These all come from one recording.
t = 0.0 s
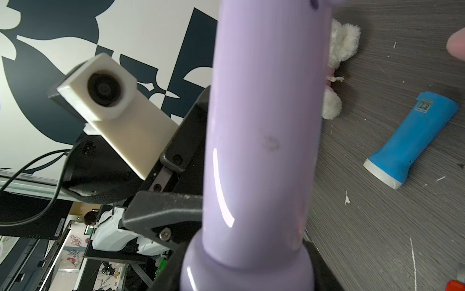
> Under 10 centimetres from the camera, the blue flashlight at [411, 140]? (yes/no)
No.
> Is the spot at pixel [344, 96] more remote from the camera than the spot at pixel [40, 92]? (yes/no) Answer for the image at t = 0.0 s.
No.
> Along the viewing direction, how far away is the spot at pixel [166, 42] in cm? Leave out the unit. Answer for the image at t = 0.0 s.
53.7
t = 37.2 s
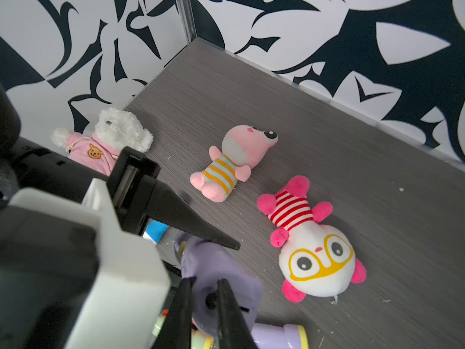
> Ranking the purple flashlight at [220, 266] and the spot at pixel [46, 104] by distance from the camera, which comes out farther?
spot at pixel [46, 104]
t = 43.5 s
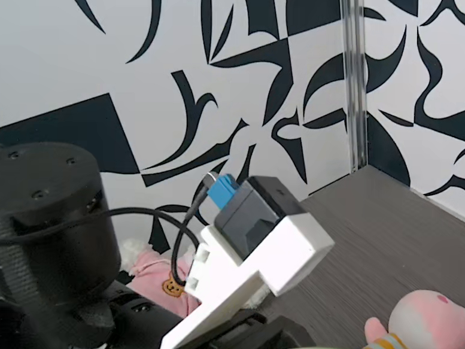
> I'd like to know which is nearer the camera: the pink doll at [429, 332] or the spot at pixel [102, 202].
spot at pixel [102, 202]
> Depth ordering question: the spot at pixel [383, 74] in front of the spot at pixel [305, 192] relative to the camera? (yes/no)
Yes.
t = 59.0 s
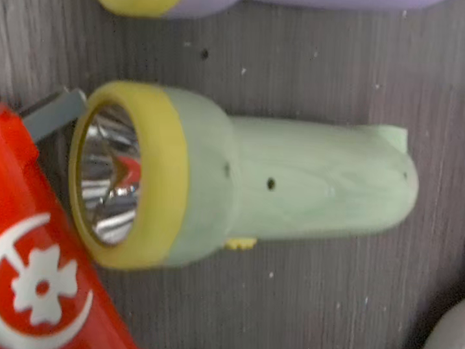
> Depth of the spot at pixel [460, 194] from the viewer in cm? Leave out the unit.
26.1
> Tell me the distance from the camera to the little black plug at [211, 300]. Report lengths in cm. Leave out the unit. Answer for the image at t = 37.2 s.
9.9
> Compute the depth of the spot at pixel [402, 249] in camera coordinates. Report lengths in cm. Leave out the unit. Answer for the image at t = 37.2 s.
41.5
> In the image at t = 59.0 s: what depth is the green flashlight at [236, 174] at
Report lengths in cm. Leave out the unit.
10.7
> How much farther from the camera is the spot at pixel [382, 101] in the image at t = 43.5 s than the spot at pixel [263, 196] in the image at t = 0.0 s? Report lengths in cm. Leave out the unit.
72.3
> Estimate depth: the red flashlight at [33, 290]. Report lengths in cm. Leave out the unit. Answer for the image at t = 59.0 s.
9.1
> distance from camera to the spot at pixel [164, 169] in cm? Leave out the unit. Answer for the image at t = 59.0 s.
9.1
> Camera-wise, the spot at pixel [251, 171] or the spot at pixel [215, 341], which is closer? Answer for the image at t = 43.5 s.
spot at pixel [215, 341]
